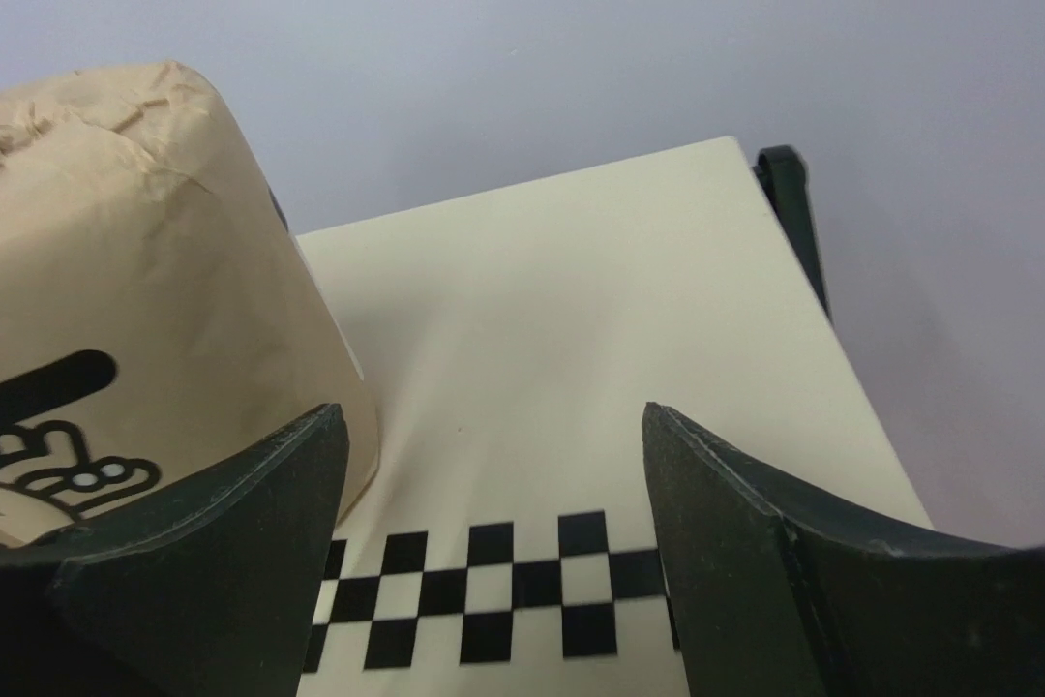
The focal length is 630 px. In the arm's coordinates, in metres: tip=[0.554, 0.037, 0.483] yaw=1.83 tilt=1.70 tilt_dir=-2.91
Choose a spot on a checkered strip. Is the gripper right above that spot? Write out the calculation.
Checkered strip: pixel (494, 581)
Spot straight below the gripper: (521, 494)
Gap right in the picture: about -0.007 m
Gap up in the picture: about -0.024 m
Picture right, in the arm's axes = (cos(yaw), sin(yaw)) = (cos(1.83), sin(1.83)) = (-0.256, 0.967)
Picture up, in the arm's axes = (-sin(yaw), cos(yaw)) = (-0.967, -0.256)
Move = gap right * picture right + gap up * picture up = -0.007 * (-0.256, 0.967) + (-0.024) * (-0.967, -0.256) = (0.025, -0.001) m
Target = tip + move = (0.554, 0.037) + (0.025, -0.001) = (0.579, 0.036) m
Distance to move = sqrt(0.025^2 + (-0.001)^2) = 0.025 m
Lined up (within 0.02 m)? 0.025 >= 0.02, so no
